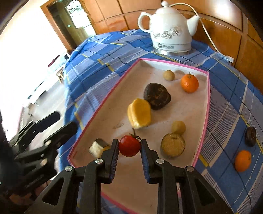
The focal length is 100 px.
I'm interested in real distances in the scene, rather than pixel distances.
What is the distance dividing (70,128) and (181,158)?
0.542 feet

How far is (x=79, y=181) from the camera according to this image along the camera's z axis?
0.06 m

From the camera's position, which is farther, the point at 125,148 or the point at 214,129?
the point at 214,129

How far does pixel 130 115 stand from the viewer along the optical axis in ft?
0.54

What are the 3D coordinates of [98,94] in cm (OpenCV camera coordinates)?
(-7.8, -5.1, 24.4)

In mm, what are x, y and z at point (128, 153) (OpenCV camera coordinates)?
(-2, 43, 109)

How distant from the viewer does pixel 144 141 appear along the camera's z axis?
111mm

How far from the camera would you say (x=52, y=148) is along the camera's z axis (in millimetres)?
82

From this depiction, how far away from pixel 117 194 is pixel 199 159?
5.66 inches

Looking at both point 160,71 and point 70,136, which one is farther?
point 160,71

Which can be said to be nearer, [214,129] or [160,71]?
[214,129]

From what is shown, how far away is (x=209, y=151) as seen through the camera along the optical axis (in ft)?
0.41

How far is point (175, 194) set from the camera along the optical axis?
0.04 meters

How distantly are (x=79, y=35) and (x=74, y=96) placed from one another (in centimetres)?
425.0

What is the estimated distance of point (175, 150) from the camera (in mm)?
118

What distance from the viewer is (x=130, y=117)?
0.17 m

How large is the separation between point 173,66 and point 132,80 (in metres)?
0.11

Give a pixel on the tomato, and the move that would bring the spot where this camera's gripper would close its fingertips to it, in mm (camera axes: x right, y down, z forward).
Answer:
(129, 145), offset (-1, -2, -20)

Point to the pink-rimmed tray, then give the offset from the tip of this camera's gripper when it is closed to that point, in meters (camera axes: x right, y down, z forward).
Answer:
(206, 105), offset (0.135, -0.054, 0.010)
